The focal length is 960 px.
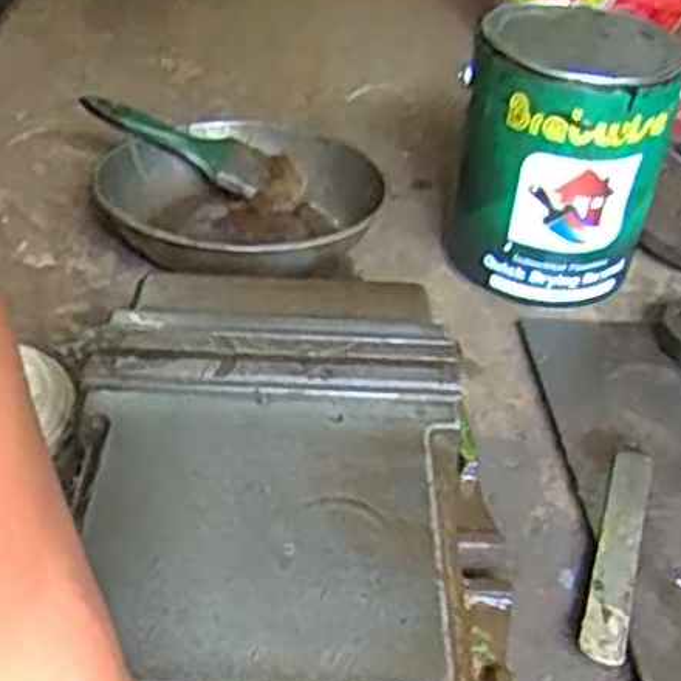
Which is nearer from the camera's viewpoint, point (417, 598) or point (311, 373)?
point (417, 598)

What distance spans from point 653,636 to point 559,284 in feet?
1.07

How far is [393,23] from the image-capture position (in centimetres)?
129.8

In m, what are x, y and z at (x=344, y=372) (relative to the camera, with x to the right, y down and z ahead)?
(0.002, 0.017, 0.527)

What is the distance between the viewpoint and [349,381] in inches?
20.53

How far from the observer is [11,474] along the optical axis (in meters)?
0.26

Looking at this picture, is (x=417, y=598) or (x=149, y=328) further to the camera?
(x=149, y=328)

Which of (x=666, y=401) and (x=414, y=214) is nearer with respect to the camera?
(x=666, y=401)

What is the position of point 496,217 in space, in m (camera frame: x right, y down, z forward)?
(0.128, -0.102, 0.791)

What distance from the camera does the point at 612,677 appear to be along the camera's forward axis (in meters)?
0.55

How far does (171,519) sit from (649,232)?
58.6 centimetres

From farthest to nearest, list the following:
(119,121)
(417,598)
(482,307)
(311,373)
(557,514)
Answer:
(119,121) → (482,307) → (557,514) → (311,373) → (417,598)

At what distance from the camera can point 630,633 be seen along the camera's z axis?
0.56m

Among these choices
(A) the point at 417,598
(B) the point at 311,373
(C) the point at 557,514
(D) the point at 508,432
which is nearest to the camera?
(A) the point at 417,598

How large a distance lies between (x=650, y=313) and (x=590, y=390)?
0.444 feet

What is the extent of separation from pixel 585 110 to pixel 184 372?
372 mm

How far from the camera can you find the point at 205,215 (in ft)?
3.03

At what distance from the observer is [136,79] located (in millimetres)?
1148

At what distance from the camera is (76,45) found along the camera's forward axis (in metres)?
1.22

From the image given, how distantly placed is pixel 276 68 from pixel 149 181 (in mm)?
379

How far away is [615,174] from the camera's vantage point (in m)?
0.73

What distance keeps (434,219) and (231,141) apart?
21.3 cm

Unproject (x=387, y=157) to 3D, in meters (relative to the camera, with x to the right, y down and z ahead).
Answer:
(0.051, -0.200, 1.041)
